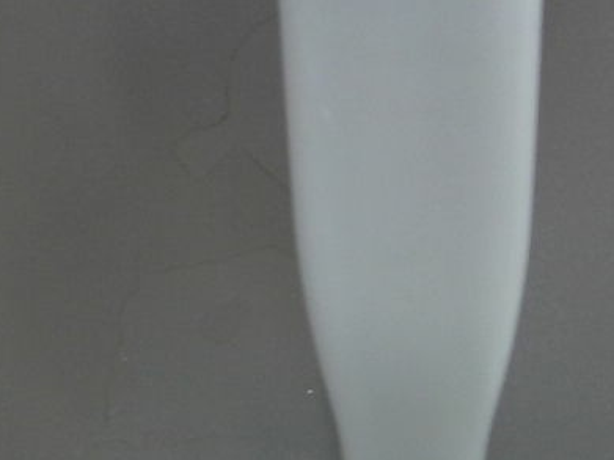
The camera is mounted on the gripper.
What's the camera's distance to point (x=10, y=416)?
Answer: 0.291 m
what's the gap in depth from point (x=578, y=66) to point (x=24, y=355)
Answer: 0.047 m
What's the as-the-crow-flies distance from point (x=10, y=416) to point (x=589, y=427)?
Answer: 0.224 m
